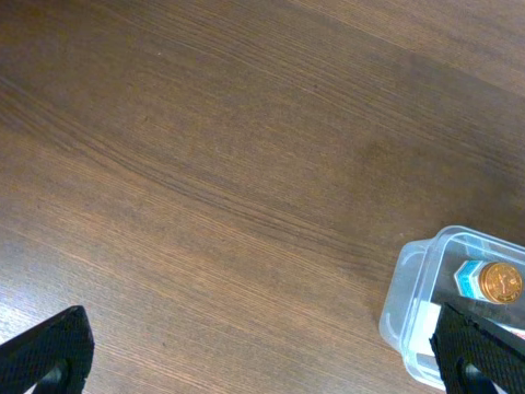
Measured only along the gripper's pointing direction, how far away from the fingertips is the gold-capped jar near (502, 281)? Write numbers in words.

Twenty centimetres.

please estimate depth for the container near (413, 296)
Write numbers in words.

Thirty centimetres.

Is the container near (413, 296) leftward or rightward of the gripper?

Right.

